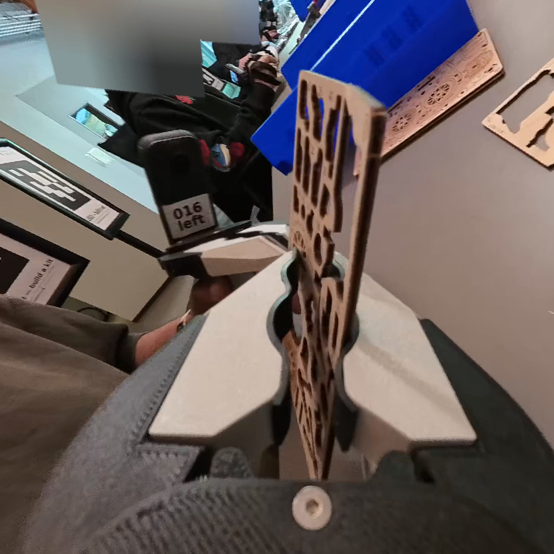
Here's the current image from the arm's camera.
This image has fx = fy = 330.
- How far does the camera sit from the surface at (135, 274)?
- The surface at (135, 274) is at a depth of 419.0 centimeters.
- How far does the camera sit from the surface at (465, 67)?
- The surface at (465, 67) is at a depth of 30.2 centimeters.
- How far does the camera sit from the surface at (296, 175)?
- The surface at (296, 175) is at a depth of 14.1 centimeters.
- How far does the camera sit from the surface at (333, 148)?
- The surface at (333, 148) is at a depth of 9.3 centimeters.
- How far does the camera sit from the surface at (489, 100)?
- The surface at (489, 100) is at a depth of 25.9 centimeters.
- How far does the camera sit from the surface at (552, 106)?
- The surface at (552, 106) is at a depth of 20.2 centimeters.
